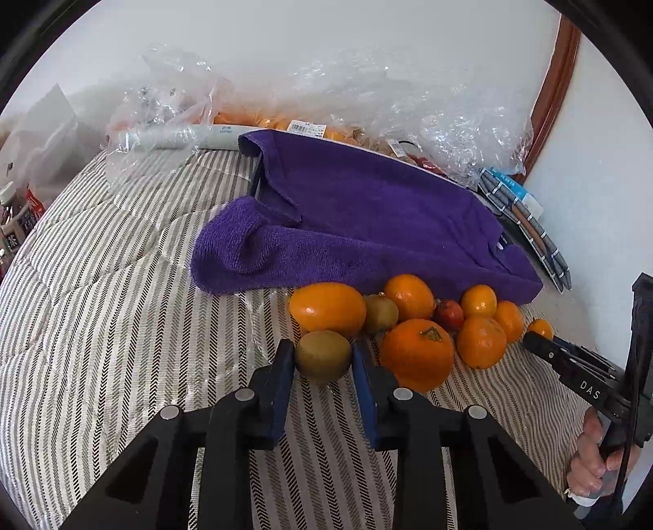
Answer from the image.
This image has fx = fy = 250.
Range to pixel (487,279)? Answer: 183 mm.
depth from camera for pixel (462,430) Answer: 62 mm.
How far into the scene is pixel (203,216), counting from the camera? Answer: 180 mm.
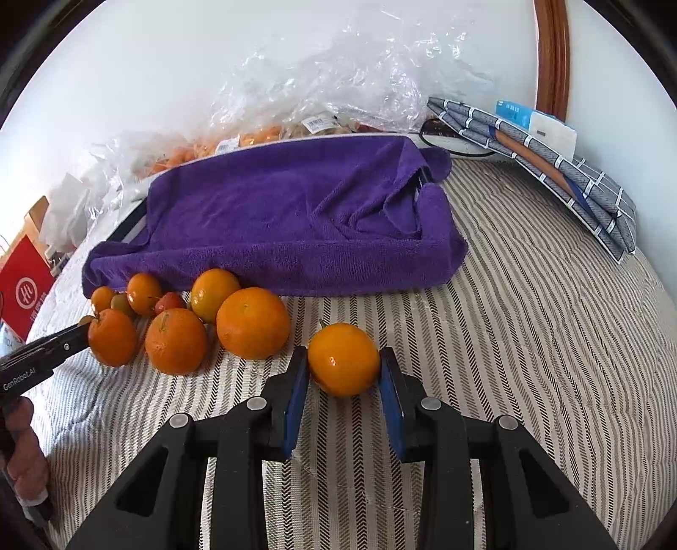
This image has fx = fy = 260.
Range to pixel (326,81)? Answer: 321 mm.
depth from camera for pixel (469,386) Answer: 115 mm.
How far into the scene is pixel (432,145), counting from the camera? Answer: 275 mm.
